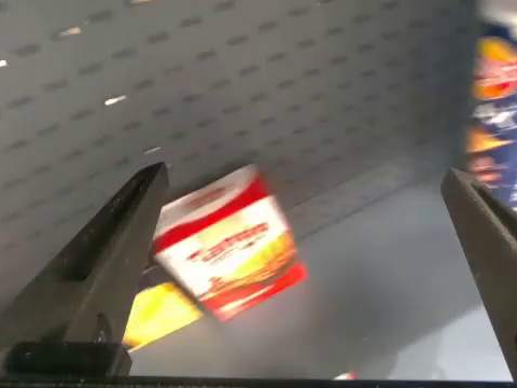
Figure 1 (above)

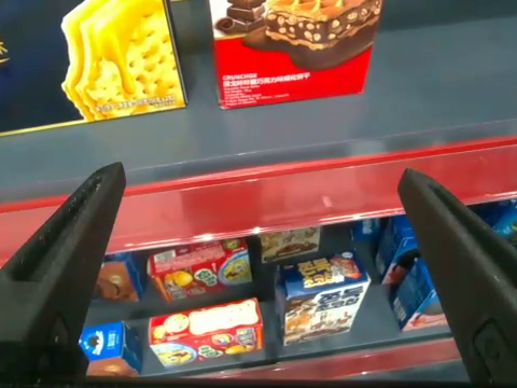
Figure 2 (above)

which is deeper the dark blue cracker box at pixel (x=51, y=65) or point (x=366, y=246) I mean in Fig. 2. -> When the dark blue cracker box at pixel (x=51, y=65) and point (x=366, y=246) are compared by camera distance, the farther is point (x=366, y=246).
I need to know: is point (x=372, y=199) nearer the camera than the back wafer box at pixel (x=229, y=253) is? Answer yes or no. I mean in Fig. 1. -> no
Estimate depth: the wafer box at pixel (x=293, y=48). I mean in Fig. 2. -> The picture puts the wafer box at pixel (x=293, y=48) at a depth of 21.1cm.
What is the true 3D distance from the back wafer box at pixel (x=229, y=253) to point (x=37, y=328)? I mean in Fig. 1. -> The Euclidean distance from the back wafer box at pixel (x=229, y=253) to point (x=37, y=328) measures 24.7cm.
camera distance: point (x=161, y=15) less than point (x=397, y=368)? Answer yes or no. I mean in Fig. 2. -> yes
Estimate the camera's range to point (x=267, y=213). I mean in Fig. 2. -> Point (x=267, y=213) appears at a camera distance of 21.0cm.
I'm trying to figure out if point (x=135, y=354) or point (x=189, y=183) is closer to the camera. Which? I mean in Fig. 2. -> Comparing point (x=135, y=354) and point (x=189, y=183), the smaller distance from the camera belongs to point (x=189, y=183).
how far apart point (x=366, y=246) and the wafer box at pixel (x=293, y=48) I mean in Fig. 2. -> A straight line from point (x=366, y=246) to the wafer box at pixel (x=293, y=48) would be 43.8cm long.
